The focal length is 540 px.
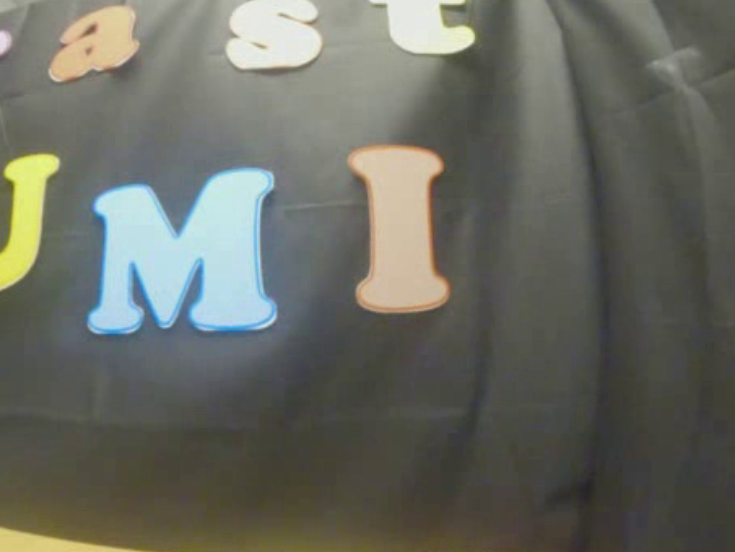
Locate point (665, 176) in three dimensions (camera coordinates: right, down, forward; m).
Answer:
(0.489, -0.190, 0.729)

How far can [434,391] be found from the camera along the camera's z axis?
824 millimetres

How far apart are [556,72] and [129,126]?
0.871 metres

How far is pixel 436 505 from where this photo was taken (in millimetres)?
784

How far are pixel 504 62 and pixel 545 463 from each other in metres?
0.857

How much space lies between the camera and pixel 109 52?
3.198ft

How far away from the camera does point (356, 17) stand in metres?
1.007

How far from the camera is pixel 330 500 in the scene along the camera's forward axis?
2.557 ft

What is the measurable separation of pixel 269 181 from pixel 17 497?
829 millimetres

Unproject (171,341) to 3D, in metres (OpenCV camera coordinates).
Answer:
(-0.328, 0.122, 0.825)

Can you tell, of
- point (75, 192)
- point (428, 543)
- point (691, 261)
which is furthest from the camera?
point (75, 192)

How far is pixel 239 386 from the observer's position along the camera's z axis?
2.665 feet

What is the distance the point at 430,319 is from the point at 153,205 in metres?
0.541

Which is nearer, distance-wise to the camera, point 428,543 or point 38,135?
point 428,543

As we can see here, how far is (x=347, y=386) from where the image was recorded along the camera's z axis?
821 millimetres

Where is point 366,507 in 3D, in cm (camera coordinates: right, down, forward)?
(1.2, 42.6, 78.0)

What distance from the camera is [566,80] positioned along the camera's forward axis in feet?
3.069

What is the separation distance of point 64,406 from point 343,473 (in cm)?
51.4

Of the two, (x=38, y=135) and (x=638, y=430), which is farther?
(x=38, y=135)

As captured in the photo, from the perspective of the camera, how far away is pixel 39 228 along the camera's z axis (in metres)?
0.866

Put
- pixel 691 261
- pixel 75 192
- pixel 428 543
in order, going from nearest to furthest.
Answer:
pixel 691 261, pixel 428 543, pixel 75 192

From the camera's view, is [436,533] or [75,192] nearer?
[436,533]

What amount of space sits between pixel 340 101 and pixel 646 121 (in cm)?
56.4
